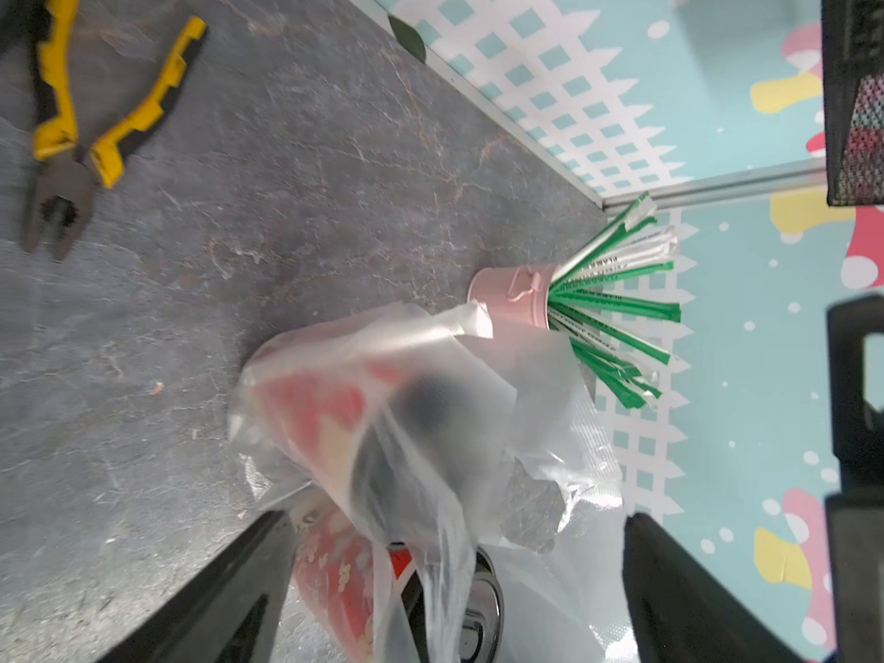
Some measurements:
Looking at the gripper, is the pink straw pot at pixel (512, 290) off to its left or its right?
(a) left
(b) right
(b) right
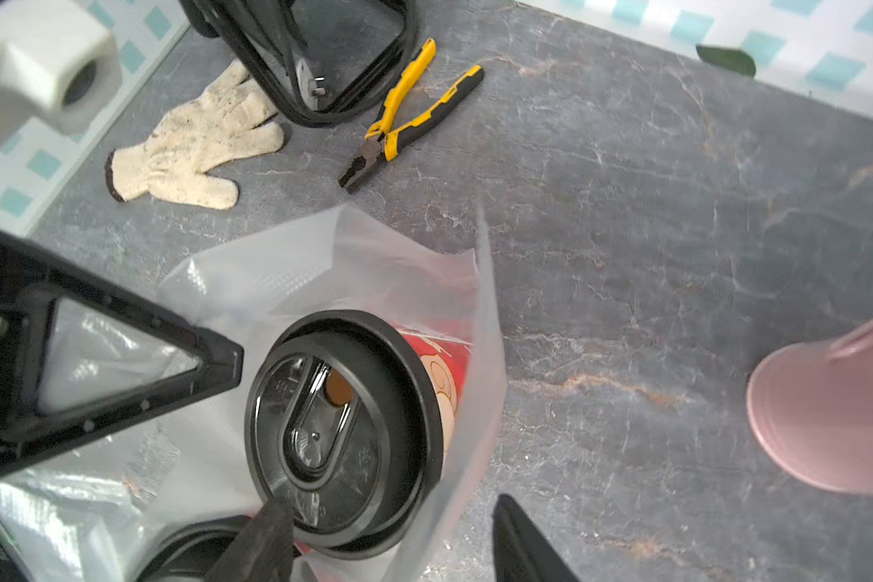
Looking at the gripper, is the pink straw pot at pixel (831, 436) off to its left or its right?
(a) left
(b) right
(b) right
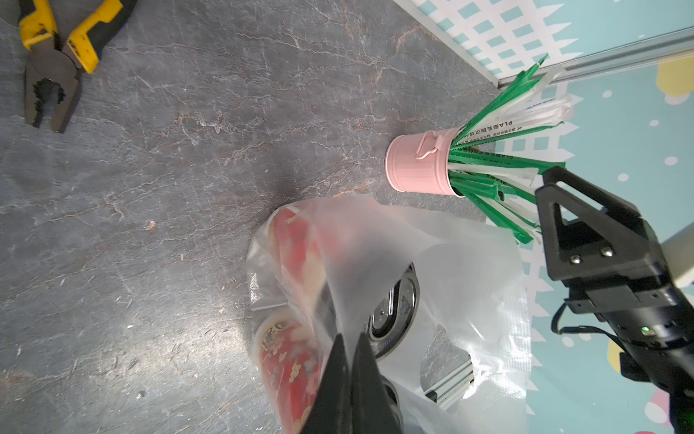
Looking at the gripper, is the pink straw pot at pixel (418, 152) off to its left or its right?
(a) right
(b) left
(a) right
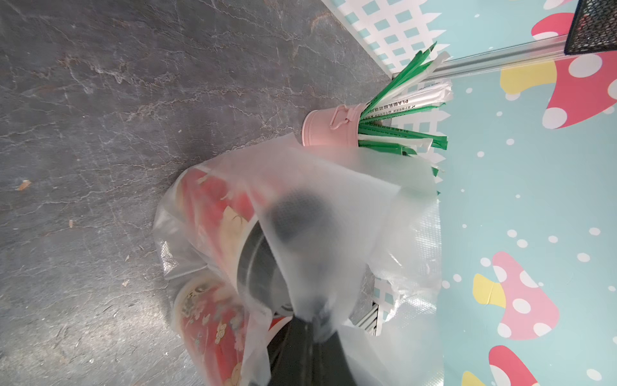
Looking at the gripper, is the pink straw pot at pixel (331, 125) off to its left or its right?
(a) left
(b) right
(b) right
